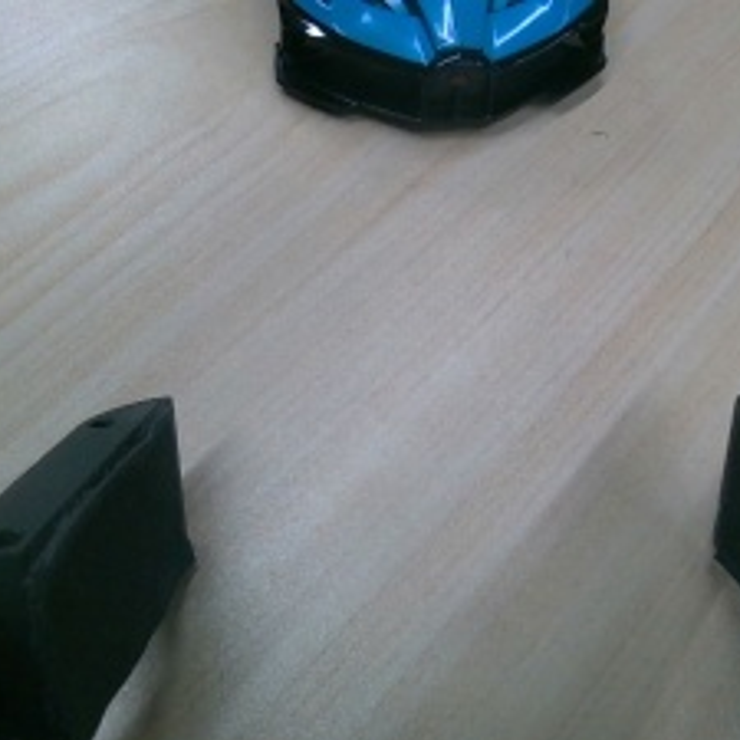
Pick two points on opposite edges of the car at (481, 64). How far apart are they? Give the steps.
Actual size ~ 6.6 cm
Edge pixels: (277, 64), (603, 64)
Apparent size = 603 - 277 = 326 px
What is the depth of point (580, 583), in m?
0.105
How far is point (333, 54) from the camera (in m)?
0.133
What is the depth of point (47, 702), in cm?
6.1
